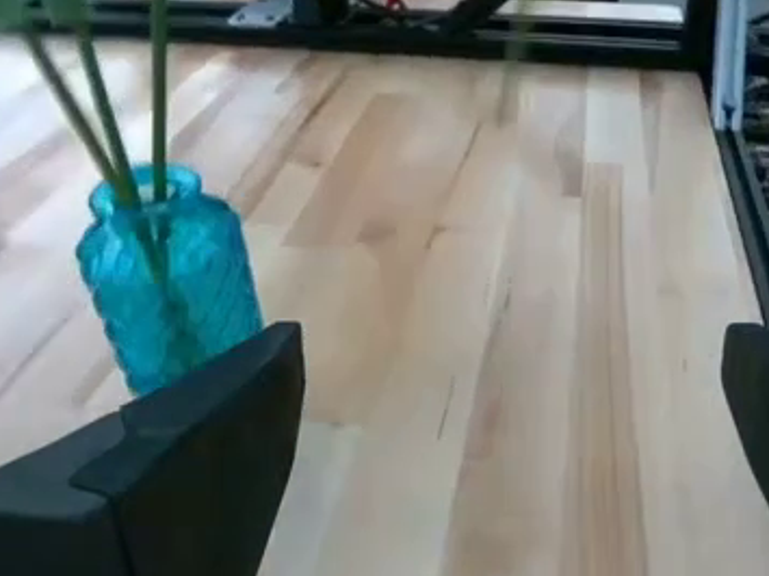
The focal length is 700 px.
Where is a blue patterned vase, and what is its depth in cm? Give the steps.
Pixel: (176, 319)
Edges: (94, 300), (243, 240)
Span in pixels = √((243 − 94)² + (300 − 240)²) = 161 px
True span ≈ 5.2 cm
Distance = focal length × true span / span in pixels = 700 × 5.2 / 161 = 22.6 cm
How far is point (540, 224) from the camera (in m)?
0.440
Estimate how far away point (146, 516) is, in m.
0.062
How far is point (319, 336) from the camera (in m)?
0.360
